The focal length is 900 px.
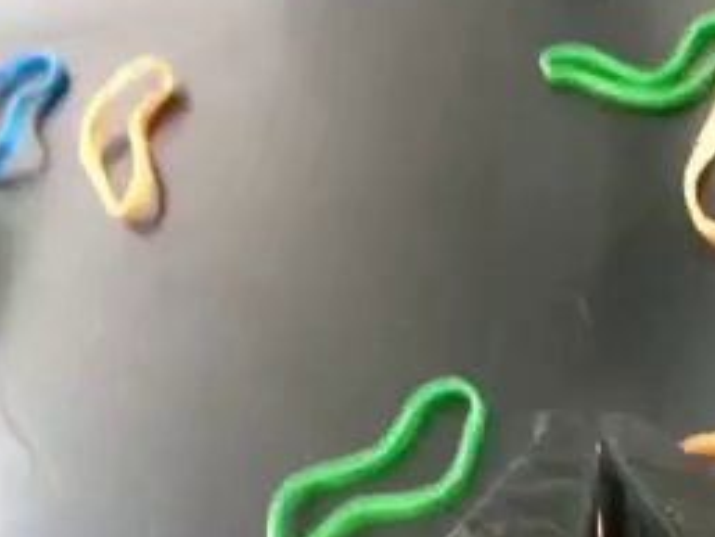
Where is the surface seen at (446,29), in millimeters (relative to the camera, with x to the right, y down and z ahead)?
(36, -93, 353)

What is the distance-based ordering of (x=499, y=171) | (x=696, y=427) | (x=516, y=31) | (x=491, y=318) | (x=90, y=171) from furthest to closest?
1. (x=90, y=171)
2. (x=516, y=31)
3. (x=499, y=171)
4. (x=491, y=318)
5. (x=696, y=427)

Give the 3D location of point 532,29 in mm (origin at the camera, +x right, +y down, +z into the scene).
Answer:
(67, -90, 336)

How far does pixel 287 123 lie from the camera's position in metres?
0.36

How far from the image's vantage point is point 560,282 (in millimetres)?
276

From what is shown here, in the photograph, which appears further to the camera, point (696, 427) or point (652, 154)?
point (652, 154)

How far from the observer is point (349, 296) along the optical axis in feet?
1.00

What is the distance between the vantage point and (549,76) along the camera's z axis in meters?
0.32

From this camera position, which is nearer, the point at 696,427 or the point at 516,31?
the point at 696,427

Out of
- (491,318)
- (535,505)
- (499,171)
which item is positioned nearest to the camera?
(535,505)

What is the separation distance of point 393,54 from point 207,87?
8.1cm

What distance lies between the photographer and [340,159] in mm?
338

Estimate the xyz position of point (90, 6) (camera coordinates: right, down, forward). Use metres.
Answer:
(-0.120, -0.121, 0.447)

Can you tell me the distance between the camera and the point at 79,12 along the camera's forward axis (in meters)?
0.45

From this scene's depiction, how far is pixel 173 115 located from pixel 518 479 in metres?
0.33

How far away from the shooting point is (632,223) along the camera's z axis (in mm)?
276

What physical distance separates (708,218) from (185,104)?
8.67 inches

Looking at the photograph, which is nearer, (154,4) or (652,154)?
(652,154)

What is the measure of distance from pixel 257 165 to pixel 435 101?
0.07 metres

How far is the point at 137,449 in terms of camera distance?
307 millimetres

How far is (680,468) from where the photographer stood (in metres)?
0.08

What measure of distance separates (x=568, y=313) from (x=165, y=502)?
138 mm

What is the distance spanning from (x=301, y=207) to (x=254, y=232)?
1.9 centimetres
